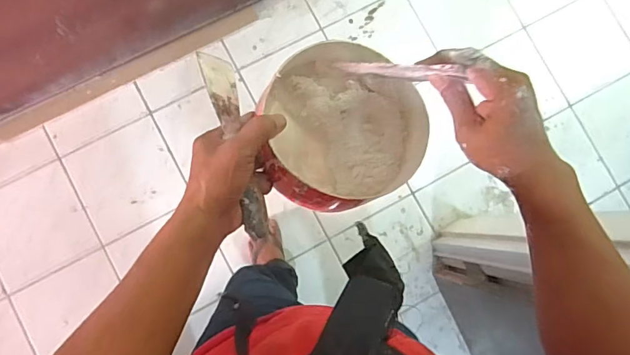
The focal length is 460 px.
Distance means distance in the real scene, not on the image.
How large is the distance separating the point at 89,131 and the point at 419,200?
100.0cm

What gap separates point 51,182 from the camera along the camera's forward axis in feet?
4.362

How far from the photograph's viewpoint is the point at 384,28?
143.8 centimetres

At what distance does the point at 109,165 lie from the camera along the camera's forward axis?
1354 mm

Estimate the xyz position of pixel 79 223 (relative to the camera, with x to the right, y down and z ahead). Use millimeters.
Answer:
(-679, 133, 1329)

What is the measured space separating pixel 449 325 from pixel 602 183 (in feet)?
2.148

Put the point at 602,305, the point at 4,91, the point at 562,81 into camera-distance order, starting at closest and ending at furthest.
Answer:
the point at 602,305, the point at 4,91, the point at 562,81

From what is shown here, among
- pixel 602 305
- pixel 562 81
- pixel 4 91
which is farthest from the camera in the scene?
pixel 562 81

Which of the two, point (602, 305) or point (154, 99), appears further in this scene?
point (154, 99)

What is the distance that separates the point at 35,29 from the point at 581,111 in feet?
5.078

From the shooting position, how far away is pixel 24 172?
1.324 meters

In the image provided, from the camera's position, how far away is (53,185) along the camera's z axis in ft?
4.363

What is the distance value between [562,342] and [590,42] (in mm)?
1378

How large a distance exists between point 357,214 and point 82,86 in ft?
2.896

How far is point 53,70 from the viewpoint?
1242 millimetres

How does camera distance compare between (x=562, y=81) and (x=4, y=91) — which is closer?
(x=4, y=91)

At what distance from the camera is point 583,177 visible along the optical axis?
1.462 meters

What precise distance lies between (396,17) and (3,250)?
4.437ft

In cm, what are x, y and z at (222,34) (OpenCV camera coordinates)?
(-27.9, -43.1, 139.1)

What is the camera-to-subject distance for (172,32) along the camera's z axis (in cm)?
133.8

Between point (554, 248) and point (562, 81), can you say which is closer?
point (554, 248)

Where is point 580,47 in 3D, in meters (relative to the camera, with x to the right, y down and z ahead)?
(0.830, -0.406, 1.439)

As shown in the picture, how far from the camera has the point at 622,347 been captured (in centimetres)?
36.0
